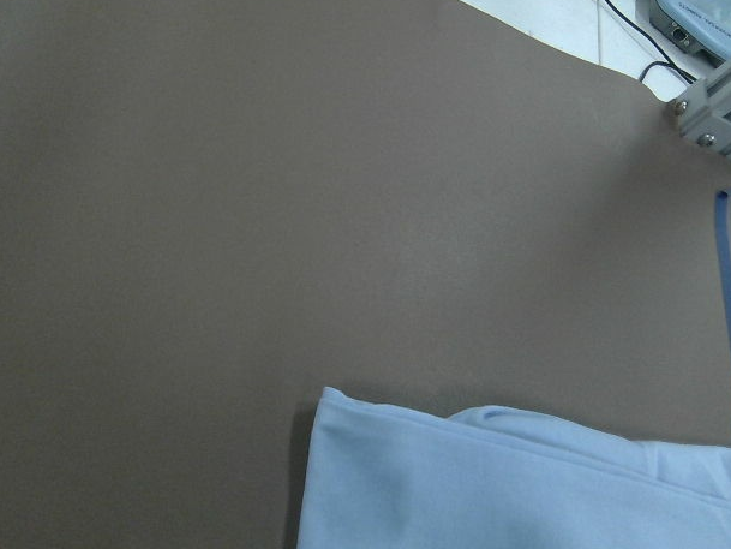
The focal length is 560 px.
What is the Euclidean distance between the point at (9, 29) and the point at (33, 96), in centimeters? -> 3.3 cm
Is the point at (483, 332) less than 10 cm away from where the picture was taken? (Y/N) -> N
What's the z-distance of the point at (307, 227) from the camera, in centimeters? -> 22.7 cm
